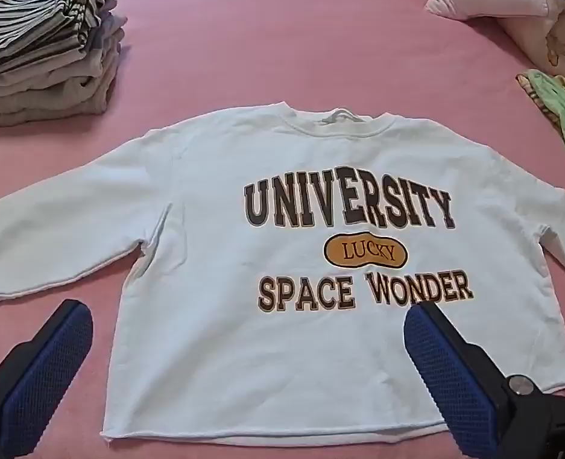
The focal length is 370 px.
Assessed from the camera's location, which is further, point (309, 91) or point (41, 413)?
point (309, 91)

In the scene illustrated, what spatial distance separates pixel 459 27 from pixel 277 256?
825mm

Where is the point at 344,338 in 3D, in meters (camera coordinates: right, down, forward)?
(0.059, 0.101, 0.333)

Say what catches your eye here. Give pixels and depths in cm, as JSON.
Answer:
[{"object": "pink bed", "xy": [246, 30], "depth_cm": 64.3}, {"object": "white sweatshirt", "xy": [295, 247], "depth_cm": 38.6}]

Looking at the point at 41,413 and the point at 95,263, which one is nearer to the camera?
the point at 41,413

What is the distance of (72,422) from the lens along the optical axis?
0.255 meters

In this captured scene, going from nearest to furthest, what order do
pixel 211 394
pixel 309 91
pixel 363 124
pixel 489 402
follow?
pixel 489 402 → pixel 211 394 → pixel 363 124 → pixel 309 91

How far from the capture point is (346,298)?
0.357 meters

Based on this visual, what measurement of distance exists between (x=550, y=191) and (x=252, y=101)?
1.605ft

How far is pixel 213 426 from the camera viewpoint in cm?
27.3

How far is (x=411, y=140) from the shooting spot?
50.5 centimetres

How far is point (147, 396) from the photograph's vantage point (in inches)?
10.84

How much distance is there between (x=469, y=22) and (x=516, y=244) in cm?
73.5

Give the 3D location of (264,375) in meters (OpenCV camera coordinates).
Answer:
(-0.013, 0.127, 0.305)

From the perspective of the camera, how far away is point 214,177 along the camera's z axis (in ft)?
1.401

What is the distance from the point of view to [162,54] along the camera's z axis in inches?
22.97

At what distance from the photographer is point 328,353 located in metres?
0.322

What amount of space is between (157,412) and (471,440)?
0.269 meters
